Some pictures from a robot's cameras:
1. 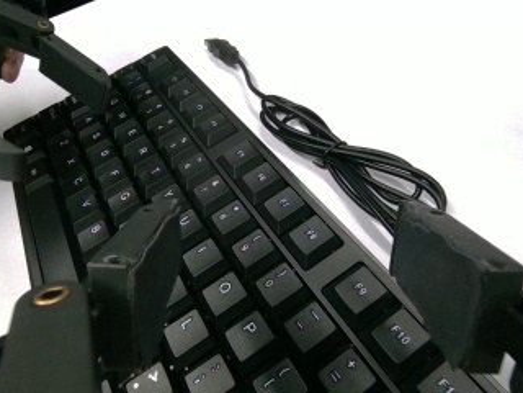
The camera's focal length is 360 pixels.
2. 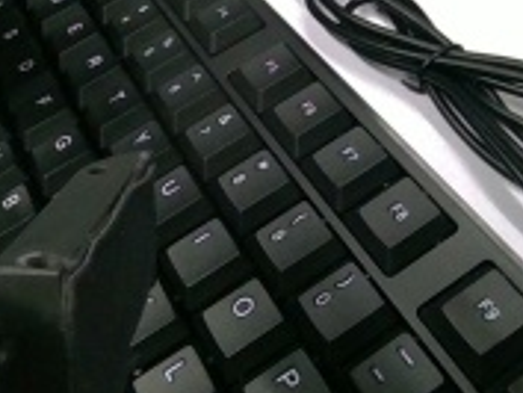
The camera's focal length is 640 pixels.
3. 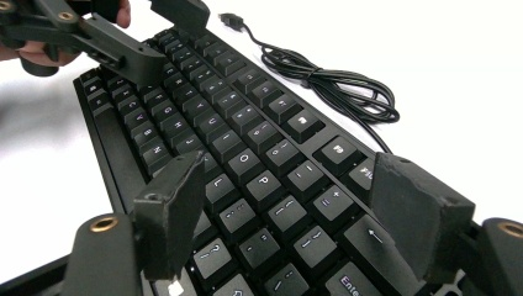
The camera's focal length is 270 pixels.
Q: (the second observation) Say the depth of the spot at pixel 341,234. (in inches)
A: 5.8 inches, roughly.
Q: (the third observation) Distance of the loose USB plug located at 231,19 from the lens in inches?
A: Looks like 10.7 inches.
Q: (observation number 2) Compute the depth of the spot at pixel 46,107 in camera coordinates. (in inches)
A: I'd estimate 7.4 inches.
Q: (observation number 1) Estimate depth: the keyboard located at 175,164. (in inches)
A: It's 7.2 inches away.
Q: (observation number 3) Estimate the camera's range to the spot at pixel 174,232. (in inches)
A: That's 2.5 inches.
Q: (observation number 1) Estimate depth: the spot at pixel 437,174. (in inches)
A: The depth is 7.0 inches.
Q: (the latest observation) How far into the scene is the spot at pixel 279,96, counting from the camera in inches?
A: I'd say 6.9 inches.
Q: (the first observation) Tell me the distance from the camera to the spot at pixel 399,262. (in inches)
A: Roughly 3.7 inches from the viewpoint.
